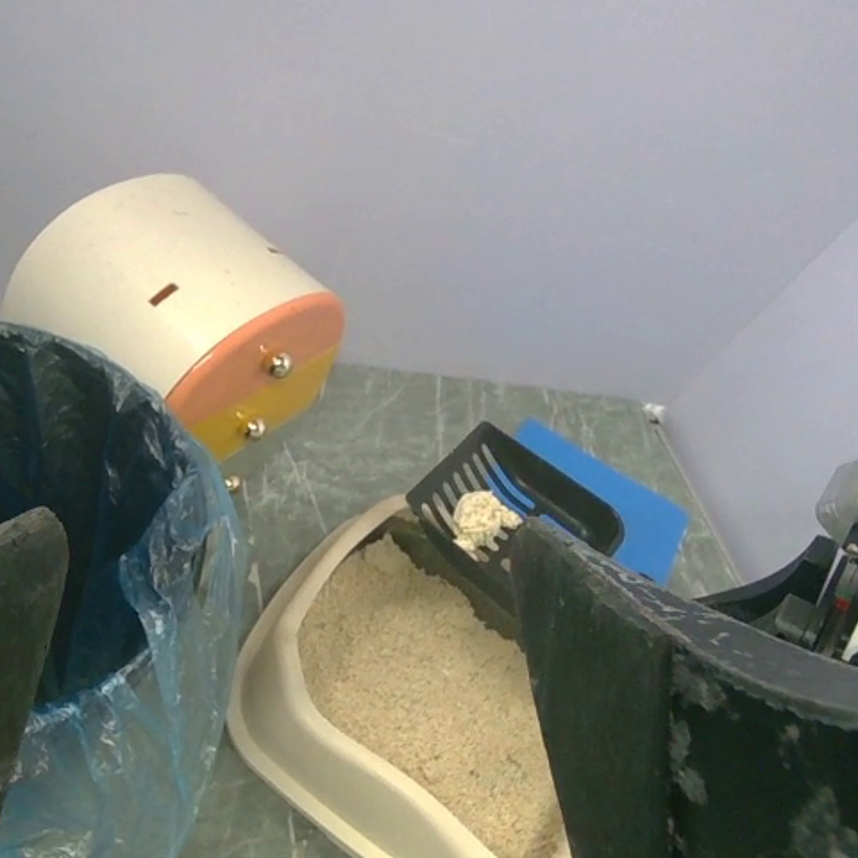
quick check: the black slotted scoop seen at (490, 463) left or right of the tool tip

right

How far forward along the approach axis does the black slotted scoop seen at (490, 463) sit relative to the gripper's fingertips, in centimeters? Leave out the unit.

21.6

